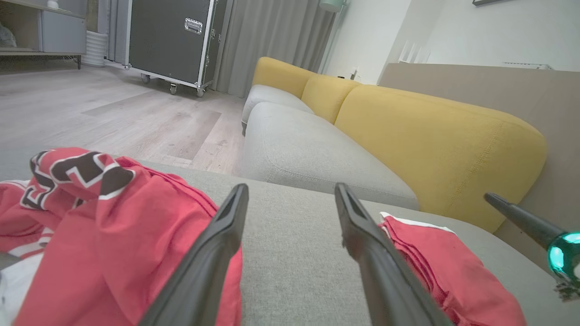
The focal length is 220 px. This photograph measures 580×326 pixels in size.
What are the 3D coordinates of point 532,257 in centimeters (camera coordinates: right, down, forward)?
(80.9, 28.4, 69.0)

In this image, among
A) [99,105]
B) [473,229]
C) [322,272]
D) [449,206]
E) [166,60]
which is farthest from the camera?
[166,60]

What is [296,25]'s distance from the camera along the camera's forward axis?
313.2 centimetres

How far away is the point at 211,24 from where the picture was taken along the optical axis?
2140mm

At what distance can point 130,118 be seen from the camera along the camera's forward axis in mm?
1413

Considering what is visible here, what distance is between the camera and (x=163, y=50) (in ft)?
6.860

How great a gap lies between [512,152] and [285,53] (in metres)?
3.223

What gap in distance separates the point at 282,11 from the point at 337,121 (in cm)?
237.9

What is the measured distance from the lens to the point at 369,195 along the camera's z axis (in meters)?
0.665

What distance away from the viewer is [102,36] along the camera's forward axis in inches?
88.72

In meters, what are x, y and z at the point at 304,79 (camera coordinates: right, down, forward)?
(0.171, -1.117, 2.635)

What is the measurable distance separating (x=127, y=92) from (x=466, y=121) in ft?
7.794

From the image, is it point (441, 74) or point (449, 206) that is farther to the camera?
point (441, 74)

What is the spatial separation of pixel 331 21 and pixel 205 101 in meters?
2.229

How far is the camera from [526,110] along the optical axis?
2.619 ft

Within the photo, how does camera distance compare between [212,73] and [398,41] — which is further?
[212,73]

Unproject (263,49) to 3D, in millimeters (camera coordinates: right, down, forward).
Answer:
(-390, -1793, 3187)

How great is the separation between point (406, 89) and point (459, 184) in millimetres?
1024

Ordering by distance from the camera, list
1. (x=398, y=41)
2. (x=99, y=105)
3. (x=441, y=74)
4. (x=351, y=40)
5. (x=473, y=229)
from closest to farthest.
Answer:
(x=473, y=229) → (x=441, y=74) → (x=99, y=105) → (x=398, y=41) → (x=351, y=40)

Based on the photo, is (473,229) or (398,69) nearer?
(473,229)

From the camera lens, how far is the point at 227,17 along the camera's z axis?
2.951 meters

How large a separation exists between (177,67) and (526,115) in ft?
8.476

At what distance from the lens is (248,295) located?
0.636 feet
